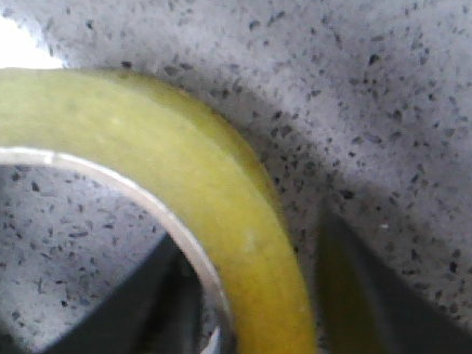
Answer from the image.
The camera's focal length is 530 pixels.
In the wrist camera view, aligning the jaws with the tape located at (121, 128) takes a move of 2.5 cm to the left and 3.6 cm up.
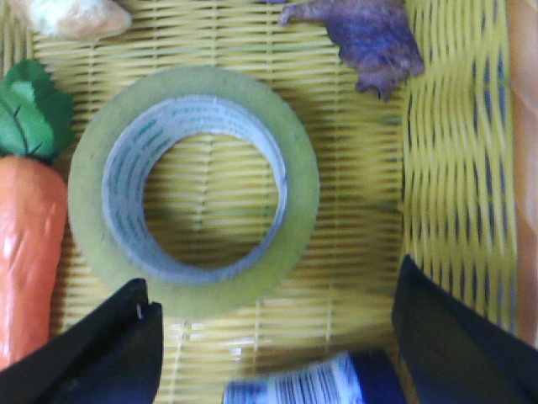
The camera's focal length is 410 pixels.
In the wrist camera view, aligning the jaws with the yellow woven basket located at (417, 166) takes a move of 7.6 cm to the right and 0.6 cm up.
